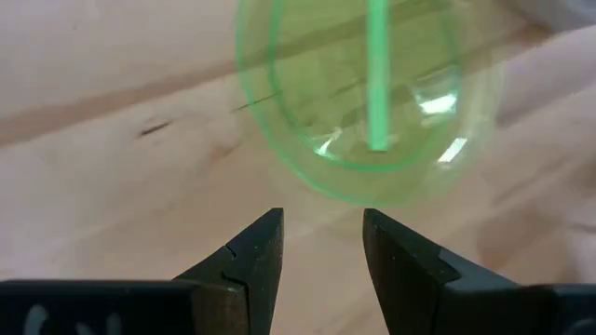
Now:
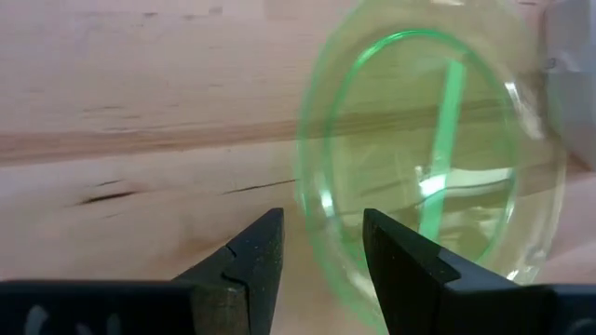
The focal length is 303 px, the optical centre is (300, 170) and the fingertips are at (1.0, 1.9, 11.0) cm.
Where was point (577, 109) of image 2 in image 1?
out of view
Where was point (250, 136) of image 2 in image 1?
[233, 70]
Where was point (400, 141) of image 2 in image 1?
[342, 50]
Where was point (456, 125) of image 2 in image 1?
[388, 26]
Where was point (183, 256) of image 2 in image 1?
[215, 159]
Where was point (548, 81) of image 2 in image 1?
out of view
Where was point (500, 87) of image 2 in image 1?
out of view
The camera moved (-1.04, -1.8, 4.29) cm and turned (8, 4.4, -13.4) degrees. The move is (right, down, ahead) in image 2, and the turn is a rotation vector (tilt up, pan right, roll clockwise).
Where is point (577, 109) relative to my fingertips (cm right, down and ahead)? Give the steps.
Match in image 1: out of view, so can't triangulate
Depth: about 16.4 cm
Right of the camera: about 15.2 cm
Down from the camera: about -3.4 cm
Offset = (right, down, depth) - fingertips = (15.2, -3.4, 16.4) - (1.0, 1.9, 11.0) = (14.2, -5.3, 5.4) cm
Is that point where the fingertips would close? no
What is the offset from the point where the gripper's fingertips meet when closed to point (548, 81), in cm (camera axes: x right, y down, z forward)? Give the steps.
Match in image 1: out of view, so can't triangulate
Depth: about 17.1 cm
Right of the camera: about 14.3 cm
Down from the camera: about -5.1 cm
Offset = (right, down, depth) - fingertips = (14.3, -5.1, 17.1) - (1.0, 1.9, 11.0) = (13.3, -7.0, 6.1) cm
Is that point where the fingertips would close? no
